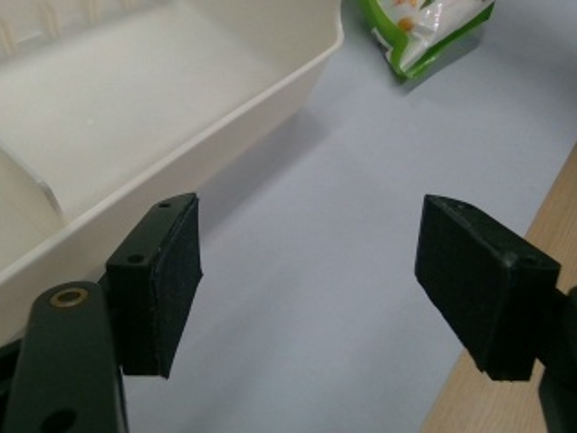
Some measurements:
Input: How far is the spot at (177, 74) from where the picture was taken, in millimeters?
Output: The camera is 225 mm from the spot at (177, 74).
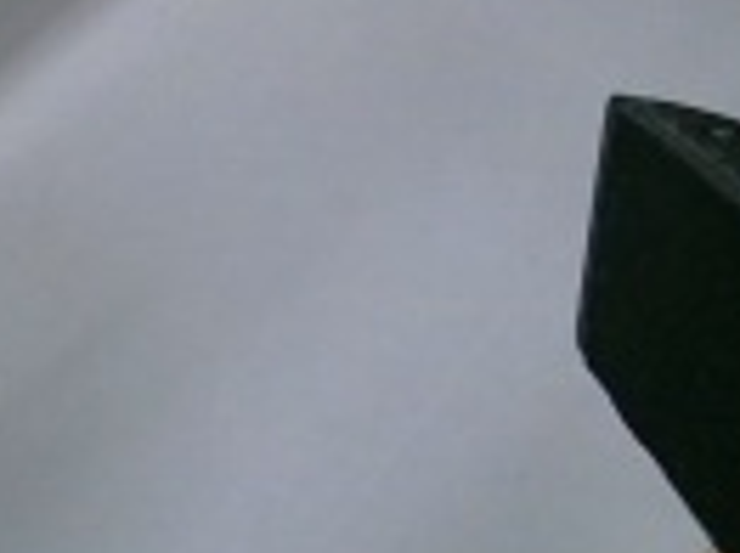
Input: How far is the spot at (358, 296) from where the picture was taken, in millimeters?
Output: The camera is 190 mm from the spot at (358, 296).
